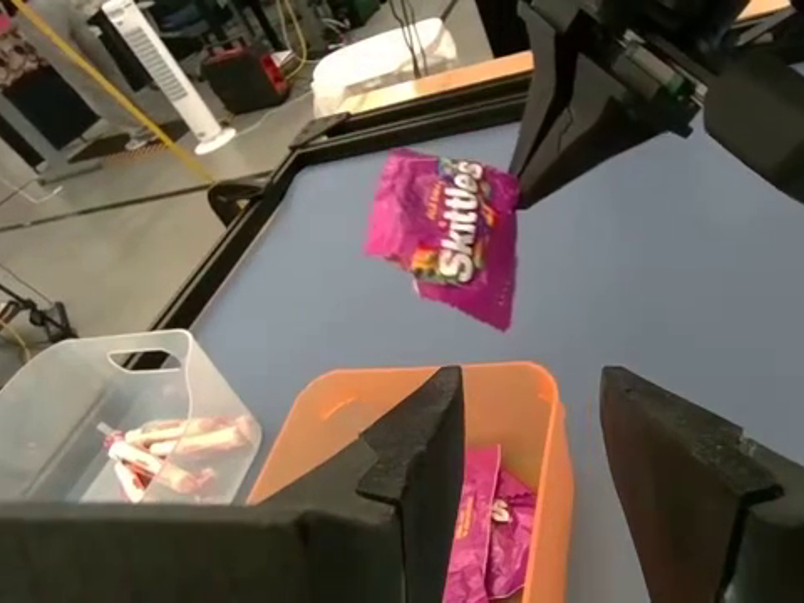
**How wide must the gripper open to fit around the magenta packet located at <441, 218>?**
approximately 6.1 cm

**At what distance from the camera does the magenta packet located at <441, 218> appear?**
approximately 21.7 cm

